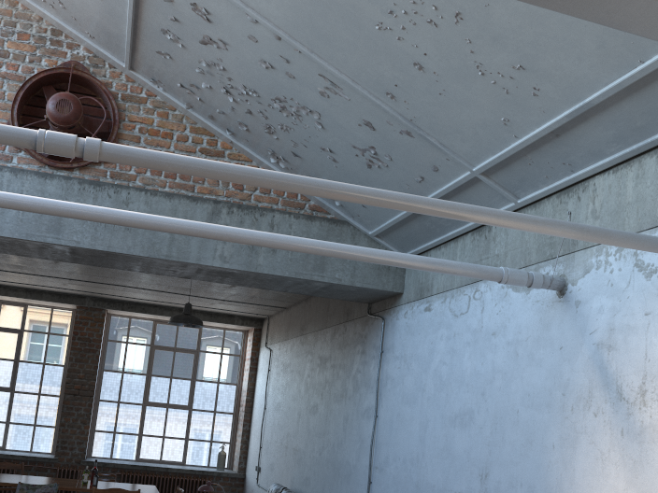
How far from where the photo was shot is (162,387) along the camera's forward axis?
54.6ft

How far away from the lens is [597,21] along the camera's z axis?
3610mm

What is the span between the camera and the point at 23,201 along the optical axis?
185 inches

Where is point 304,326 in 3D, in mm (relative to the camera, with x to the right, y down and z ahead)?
(-387, 1249, 12887)

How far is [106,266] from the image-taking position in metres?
8.85

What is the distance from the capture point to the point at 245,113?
25.1 feet

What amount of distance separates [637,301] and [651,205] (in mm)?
547

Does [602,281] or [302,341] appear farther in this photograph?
[302,341]

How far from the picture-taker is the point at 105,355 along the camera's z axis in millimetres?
16450

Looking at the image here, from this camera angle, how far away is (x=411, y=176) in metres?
6.90

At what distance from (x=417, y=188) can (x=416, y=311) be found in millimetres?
1599

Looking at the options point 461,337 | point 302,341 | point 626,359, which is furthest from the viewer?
point 302,341

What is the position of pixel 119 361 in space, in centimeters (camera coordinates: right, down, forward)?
(-422, 232, 1652)

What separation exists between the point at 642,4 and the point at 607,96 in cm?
122

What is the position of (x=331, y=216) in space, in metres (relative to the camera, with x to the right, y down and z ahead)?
(0.02, -0.31, 8.66)

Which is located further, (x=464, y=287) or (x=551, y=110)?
(x=464, y=287)

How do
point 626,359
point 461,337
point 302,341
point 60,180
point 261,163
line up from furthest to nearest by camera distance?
point 302,341 → point 261,163 → point 60,180 → point 461,337 → point 626,359

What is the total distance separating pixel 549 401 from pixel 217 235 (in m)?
2.45

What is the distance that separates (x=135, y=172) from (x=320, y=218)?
1.90 metres

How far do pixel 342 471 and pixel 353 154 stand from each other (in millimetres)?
4340

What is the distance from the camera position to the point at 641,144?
482 cm

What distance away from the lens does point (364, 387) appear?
9392 mm

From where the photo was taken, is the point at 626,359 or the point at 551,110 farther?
the point at 551,110
